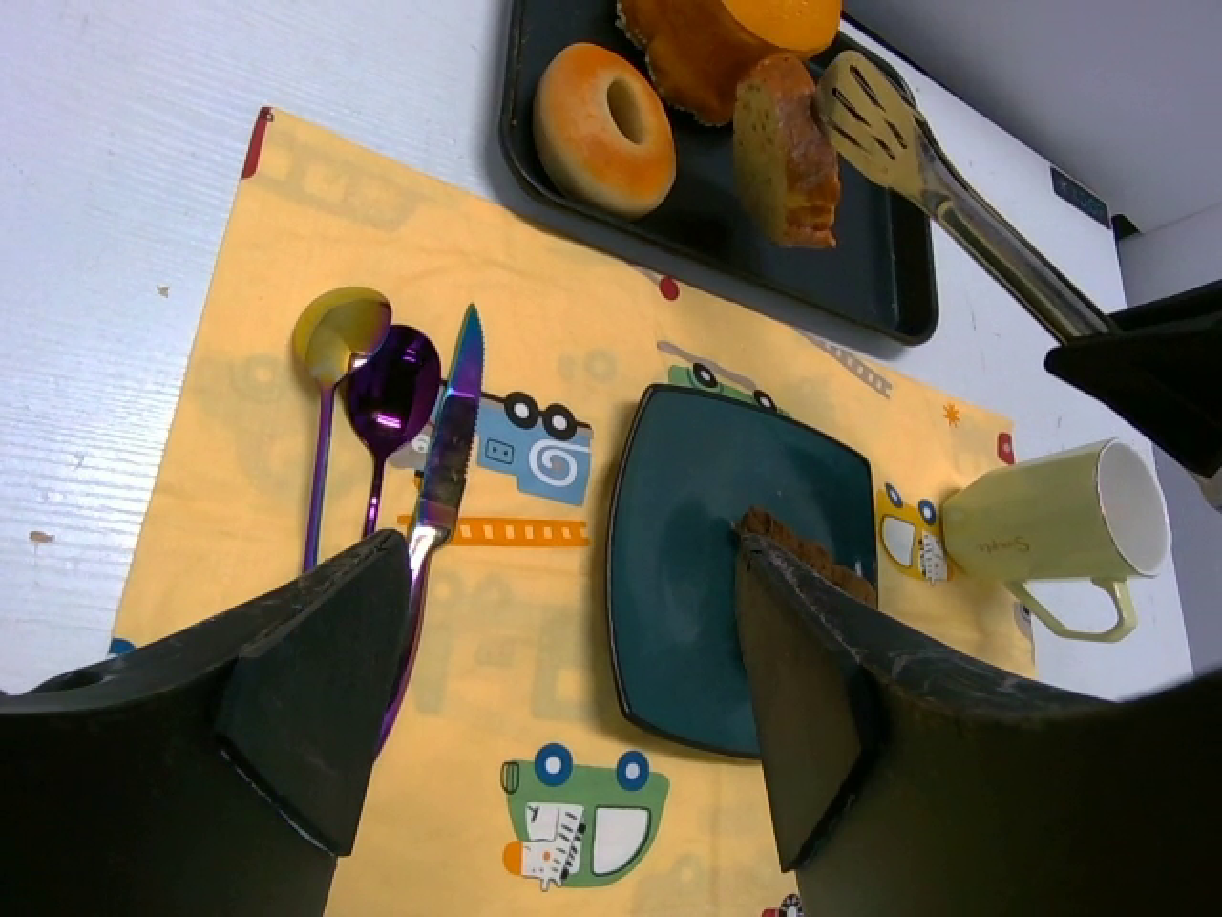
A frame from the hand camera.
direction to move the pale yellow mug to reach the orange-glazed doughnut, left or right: left
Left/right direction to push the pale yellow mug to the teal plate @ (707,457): left.
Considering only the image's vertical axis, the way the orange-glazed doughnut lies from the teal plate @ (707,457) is up.
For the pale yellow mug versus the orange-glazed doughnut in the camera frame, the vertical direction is down.
